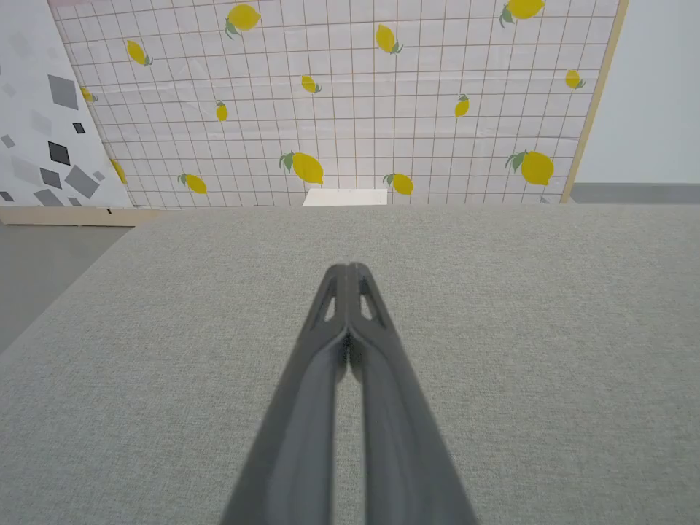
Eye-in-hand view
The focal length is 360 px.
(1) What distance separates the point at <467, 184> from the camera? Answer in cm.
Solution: 95.2 centimetres
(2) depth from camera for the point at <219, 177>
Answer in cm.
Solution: 100.3 centimetres
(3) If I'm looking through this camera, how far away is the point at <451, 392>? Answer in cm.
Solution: 24.1 centimetres
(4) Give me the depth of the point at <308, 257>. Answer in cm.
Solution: 36.9 centimetres
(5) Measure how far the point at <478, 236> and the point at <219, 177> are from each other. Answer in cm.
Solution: 83.5 centimetres
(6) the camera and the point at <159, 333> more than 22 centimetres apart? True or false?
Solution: true
